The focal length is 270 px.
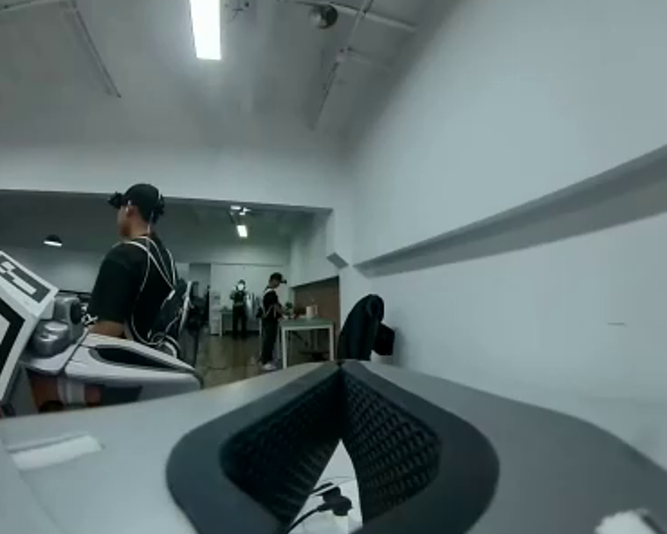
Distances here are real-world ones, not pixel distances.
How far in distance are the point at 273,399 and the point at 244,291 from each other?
5764 millimetres

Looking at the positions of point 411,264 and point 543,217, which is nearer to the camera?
point 543,217

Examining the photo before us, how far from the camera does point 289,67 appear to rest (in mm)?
2293

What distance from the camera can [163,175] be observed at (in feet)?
8.795

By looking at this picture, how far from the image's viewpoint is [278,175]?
304.7 cm

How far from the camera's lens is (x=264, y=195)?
2979 mm

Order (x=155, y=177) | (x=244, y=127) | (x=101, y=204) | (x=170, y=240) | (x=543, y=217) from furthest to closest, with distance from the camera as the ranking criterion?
1. (x=170, y=240)
2. (x=101, y=204)
3. (x=244, y=127)
4. (x=155, y=177)
5. (x=543, y=217)

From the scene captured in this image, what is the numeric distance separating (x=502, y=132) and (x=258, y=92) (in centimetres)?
267.5

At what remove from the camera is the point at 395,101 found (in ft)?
6.471

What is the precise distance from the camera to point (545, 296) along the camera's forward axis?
1.009m

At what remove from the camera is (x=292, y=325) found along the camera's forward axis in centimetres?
436.5

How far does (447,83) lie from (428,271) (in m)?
1.282

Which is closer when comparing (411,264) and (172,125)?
(411,264)

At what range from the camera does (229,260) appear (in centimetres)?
560.2

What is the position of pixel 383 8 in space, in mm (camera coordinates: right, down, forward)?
(345, -1887, 1439)

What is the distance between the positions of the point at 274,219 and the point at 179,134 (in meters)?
3.162

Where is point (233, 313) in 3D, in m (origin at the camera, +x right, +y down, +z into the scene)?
(-2.064, 0.974, 5.487)

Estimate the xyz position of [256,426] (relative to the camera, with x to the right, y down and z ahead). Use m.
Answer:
(-0.021, 0.043, 0.068)

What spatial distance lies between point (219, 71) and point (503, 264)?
124.79 inches

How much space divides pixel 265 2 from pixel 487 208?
220.1 centimetres

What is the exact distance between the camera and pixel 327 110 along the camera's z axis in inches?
110.92

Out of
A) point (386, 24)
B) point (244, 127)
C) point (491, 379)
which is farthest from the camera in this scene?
point (244, 127)
